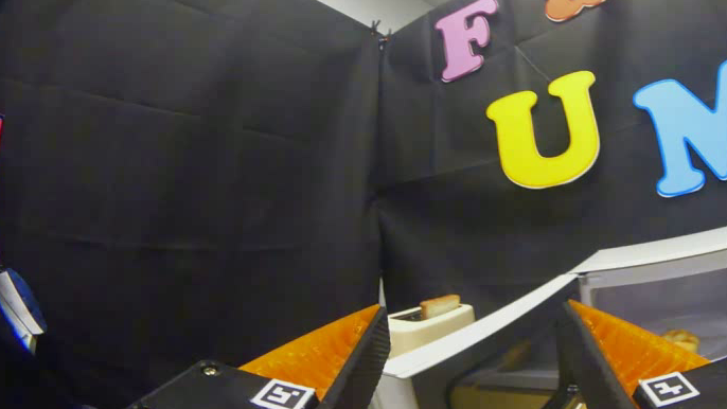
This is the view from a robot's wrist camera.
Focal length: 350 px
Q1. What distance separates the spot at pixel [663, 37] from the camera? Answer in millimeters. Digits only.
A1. 488

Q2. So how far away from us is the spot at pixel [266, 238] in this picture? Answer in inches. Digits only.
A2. 37

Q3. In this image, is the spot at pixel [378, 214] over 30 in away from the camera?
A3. yep

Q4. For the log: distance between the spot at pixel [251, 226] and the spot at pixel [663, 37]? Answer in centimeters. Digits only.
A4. 119

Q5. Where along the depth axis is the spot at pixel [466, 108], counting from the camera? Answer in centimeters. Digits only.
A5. 95

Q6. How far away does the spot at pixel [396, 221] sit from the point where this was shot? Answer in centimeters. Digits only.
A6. 108

